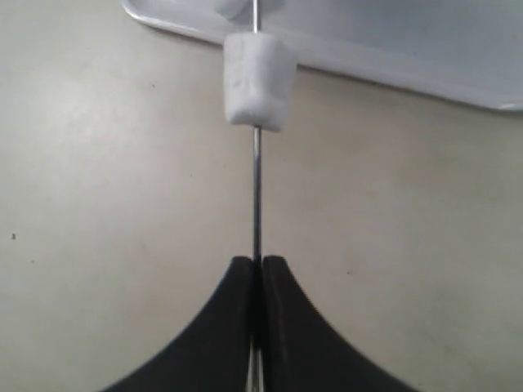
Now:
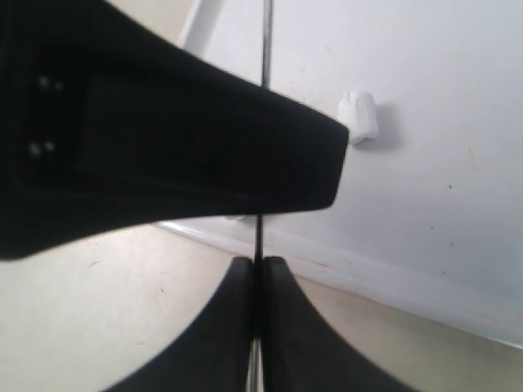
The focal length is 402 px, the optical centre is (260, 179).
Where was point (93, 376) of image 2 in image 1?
[91, 162]
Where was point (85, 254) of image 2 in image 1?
[75, 58]
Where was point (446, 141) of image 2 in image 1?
out of view
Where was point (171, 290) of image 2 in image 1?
[161, 84]
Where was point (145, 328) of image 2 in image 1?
[138, 118]
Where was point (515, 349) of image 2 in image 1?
[467, 108]
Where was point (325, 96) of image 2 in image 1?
out of view
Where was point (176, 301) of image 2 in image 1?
[166, 94]
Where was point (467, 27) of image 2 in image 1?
out of view
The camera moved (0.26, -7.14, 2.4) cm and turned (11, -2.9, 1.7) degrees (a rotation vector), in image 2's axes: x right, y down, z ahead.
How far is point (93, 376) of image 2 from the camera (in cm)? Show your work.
Match in image 1: (91, 162)
Lens distortion: small
Without the rotation = (91, 162) rotated by (-11, 2.9, -1.7) degrees = (113, 244)
Parallax in y = 244 - 376 = -132 px
Pixels from centre = 244 - 179 = 65 px
Depth = (focal length * move down - pixels from centre * move ahead) / parallax = (402 * (-7.14) - 65 * 2.4) / (-132) = (-2870.28 - 156) / (-132) = -3026.28 / (-132) = 22.9 cm
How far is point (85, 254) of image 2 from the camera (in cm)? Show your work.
Match in image 1: (75, 58)
Lens distortion: small
Without the rotation = (75, 58) rotated by (-11, 2.9, -1.7) degrees = (103, 145)
Parallax in y = 145 - 254 = -109 px
Pixels from centre = 145 - 179 = -34 px
Depth = (focal length * move down - pixels from centre * move ahead) / parallax = (402 * (-7.14) - (-34) * 2.4) / (-109) = (-2870.28 - (-81.6)) / (-109) = -2788.68 / (-109) = 25.6 cm
